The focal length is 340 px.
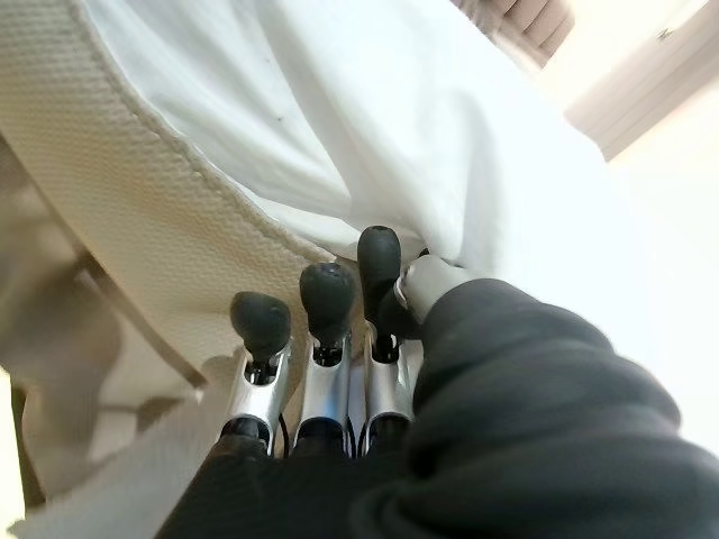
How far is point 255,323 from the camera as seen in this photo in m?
0.094

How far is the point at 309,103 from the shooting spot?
12.3 centimetres

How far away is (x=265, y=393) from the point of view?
102mm

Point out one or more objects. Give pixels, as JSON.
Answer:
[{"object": "cream textured fabric", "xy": [124, 215]}]
